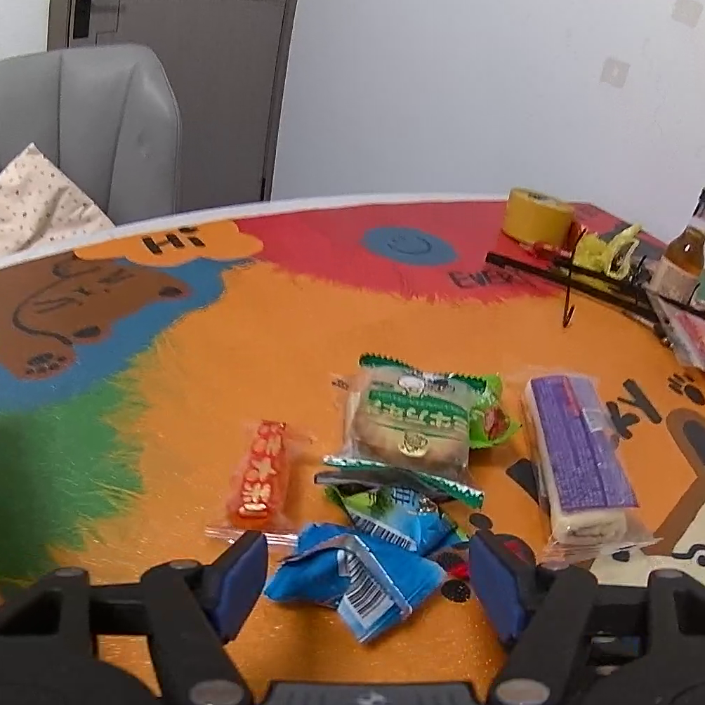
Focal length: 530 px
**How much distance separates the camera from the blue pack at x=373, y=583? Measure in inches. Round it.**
Approximately 7 inches.

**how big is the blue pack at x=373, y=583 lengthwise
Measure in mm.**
It's about 52 millimetres long.

